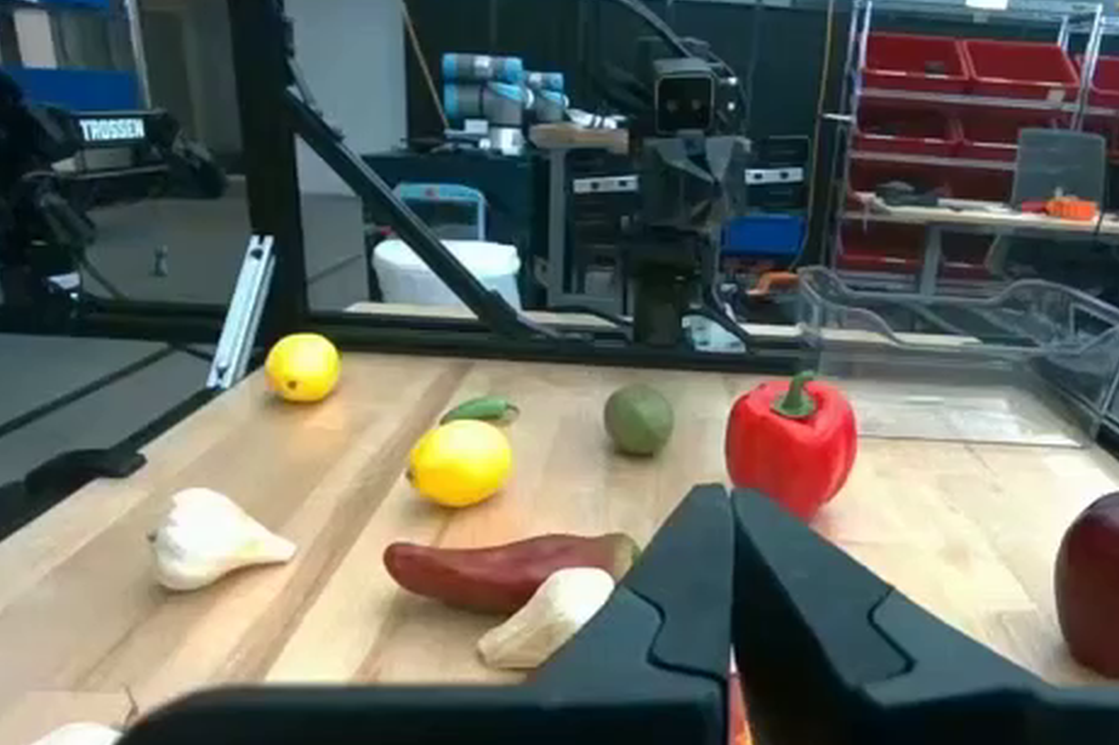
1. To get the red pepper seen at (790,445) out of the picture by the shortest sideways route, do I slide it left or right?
Right
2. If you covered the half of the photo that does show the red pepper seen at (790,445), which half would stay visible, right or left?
Left
